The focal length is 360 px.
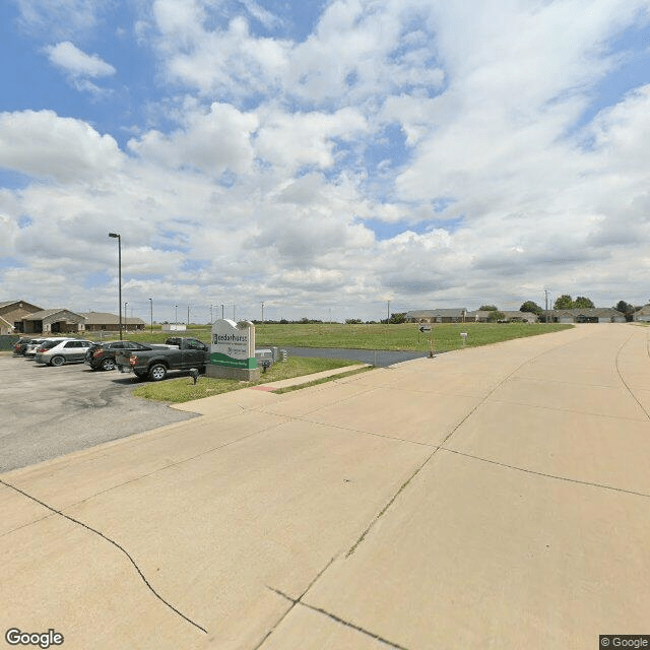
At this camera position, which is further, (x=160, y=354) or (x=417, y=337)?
(x=417, y=337)

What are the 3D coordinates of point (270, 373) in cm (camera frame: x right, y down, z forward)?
(-219, 194, 1446)

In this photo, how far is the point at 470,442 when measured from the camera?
6312 mm

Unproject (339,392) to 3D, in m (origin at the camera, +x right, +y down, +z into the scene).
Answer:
(0.44, 2.03, 10.82)

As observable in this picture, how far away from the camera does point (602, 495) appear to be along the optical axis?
439 centimetres

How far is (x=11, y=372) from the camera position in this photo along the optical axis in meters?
18.7

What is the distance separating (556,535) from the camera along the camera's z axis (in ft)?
11.7

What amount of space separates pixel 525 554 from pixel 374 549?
4.51ft

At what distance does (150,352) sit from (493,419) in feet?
40.6

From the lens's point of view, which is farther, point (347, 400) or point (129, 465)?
point (347, 400)

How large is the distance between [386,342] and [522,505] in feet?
92.5

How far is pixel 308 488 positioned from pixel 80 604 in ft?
8.18

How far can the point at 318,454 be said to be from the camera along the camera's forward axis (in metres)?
5.82

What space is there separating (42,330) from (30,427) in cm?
6357

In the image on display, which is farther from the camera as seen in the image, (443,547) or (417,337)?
(417,337)

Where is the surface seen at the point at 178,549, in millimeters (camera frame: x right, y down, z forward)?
(-1389, 2129, 3400)

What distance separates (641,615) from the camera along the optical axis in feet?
8.50

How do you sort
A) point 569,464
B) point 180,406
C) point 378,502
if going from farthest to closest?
point 180,406 → point 569,464 → point 378,502

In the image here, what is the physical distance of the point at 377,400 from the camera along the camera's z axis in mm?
9641

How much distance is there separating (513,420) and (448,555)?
519 centimetres

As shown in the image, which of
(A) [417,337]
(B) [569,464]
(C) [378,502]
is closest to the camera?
(C) [378,502]

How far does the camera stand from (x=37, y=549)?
3.46m

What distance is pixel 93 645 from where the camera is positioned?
2.42 m
